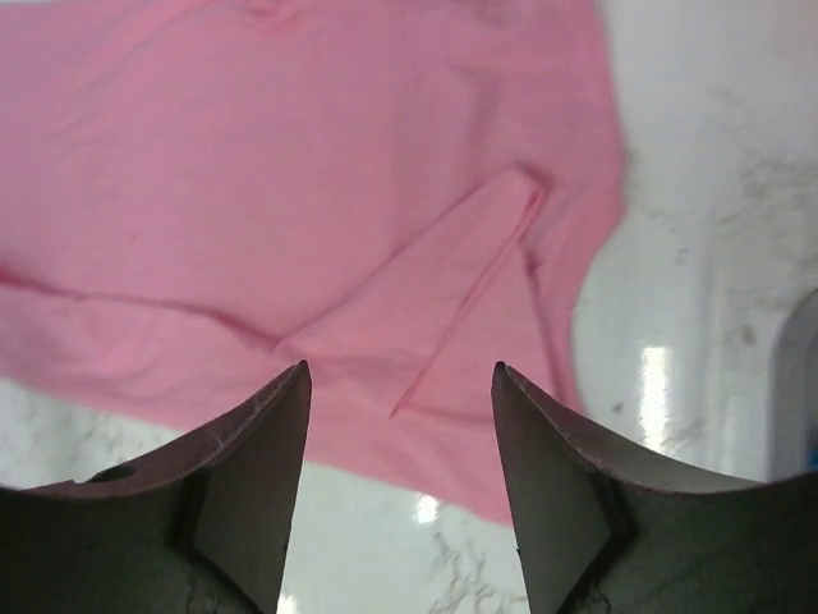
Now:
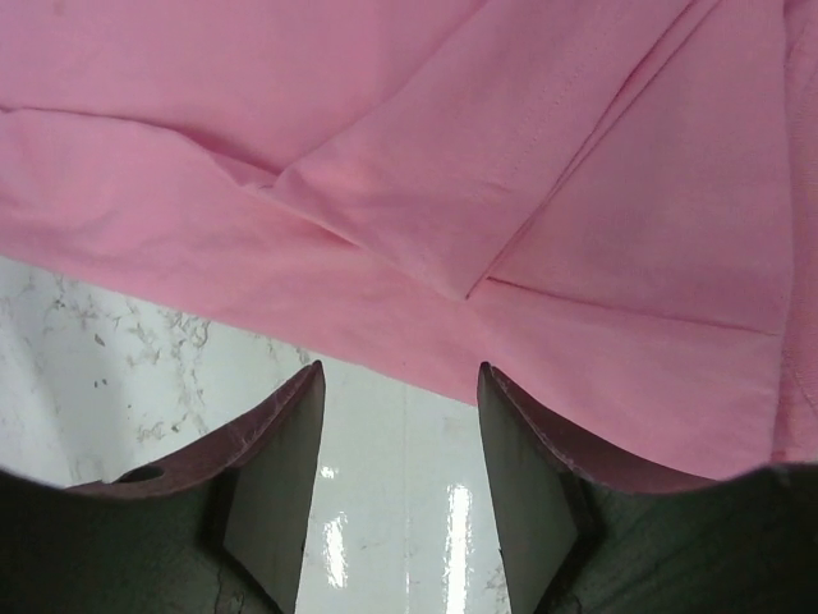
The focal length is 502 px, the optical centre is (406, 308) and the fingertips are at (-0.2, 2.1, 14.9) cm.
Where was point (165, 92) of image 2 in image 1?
[201, 290]
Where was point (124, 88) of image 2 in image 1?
[172, 287]
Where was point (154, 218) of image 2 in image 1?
[183, 370]
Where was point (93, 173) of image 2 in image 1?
[141, 339]
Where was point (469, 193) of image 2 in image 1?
[391, 356]
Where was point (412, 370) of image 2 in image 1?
[362, 467]
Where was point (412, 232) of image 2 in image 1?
[359, 378]
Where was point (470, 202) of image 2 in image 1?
[391, 360]
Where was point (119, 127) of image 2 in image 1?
[165, 310]
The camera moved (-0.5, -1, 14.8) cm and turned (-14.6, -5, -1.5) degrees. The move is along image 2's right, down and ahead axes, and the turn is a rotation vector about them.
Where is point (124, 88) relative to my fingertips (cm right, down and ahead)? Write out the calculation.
Same point in image 1: (172, 287)
Lens distortion: small
With the camera's turn undone = (172, 287) rotated by (14.6, 5, 1.5) degrees = (217, 152)
Disparity in x = 217 - 124 = 93 px
Pixels from centre = 217 - 406 = -189 px
Depth = (focal length * move right - pixels from centre * move ahead) / disparity = (502 * (-0.5) - (-189) * 14.8) / 93 = (-251 - (-2797.2)) / 93 = 2546.2 / 93 = 27.4 cm
Right of the camera ≈ -15.6 cm
Down from the camera ≈ -12.1 cm
Offset = (right, down, depth) - fingertips = (-15.6, -12.1, 27.4) - (-0.2, 2.1, 14.9) = (-15.4, -14.2, 12.5) cm
Between the fingers? no
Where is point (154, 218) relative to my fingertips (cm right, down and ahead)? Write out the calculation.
Same point in image 1: (183, 370)
Lens distortion: small
With the camera's turn undone = (183, 370) rotated by (14.6, 5, 1.5) degrees = (233, 236)
Disparity in x = 233 - 154 = 79 px
Pixels from centre = 233 - 406 = -173 px
Depth = (focal length * move right - pixels from centre * move ahead) / disparity = (502 * (-0.5) - (-173) * 14.8) / 79 = (-251 - (-2560.4)) / 79 = 2309.4 / 79 = 29.2 cm
Right of the camera ≈ -14.8 cm
Down from the camera ≈ -5.3 cm
Offset = (right, down, depth) - fingertips = (-14.8, -5.3, 29.2) - (-0.2, 2.1, 14.9) = (-14.6, -7.4, 14.3) cm
Between the fingers? no
